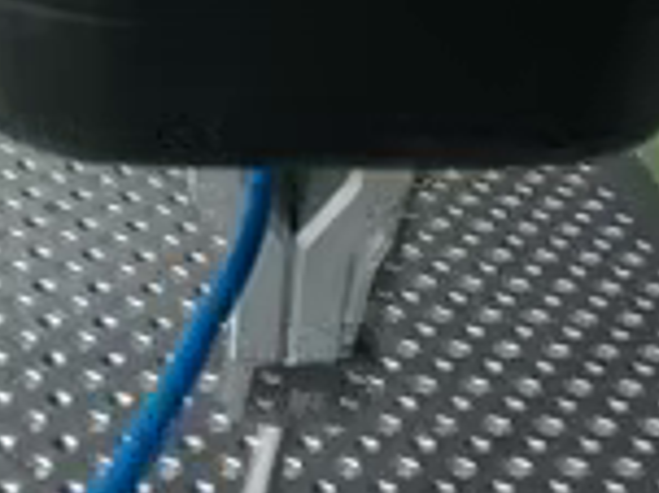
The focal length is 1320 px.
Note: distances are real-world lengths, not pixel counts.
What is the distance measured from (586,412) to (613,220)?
14.0cm

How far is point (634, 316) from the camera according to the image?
1.777 ft

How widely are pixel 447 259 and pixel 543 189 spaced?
86 millimetres

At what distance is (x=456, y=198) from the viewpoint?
585 mm

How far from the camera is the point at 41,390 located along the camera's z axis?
42.4 cm

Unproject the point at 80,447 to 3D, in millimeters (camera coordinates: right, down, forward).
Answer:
(-77, 63, 408)

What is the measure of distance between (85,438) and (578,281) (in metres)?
0.231

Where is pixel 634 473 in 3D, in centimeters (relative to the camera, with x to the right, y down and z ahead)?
(10.3, 7.7, 46.4)

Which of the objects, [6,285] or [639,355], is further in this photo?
[639,355]

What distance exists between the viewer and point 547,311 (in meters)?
0.529

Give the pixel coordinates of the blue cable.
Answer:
[124, 482]

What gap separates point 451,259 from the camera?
543mm

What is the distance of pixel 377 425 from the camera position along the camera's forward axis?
453 mm

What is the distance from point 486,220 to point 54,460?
0.797 ft

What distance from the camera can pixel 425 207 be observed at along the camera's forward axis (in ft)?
1.880

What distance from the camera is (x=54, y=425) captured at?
0.413 m

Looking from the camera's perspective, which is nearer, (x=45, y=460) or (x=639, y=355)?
(x=45, y=460)

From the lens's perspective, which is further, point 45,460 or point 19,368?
point 19,368
